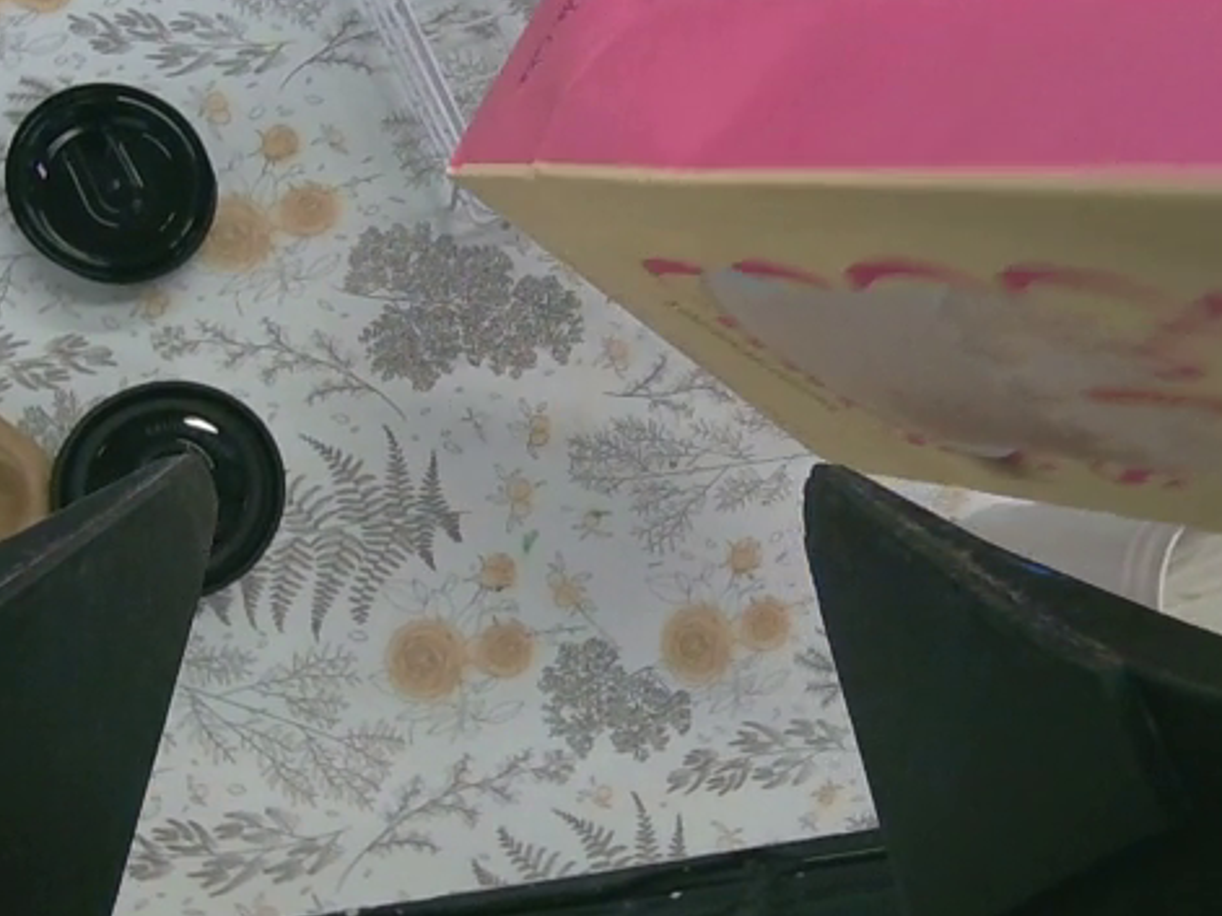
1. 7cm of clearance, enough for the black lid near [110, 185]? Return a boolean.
False
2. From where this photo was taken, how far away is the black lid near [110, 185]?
Roughly 47.4cm.
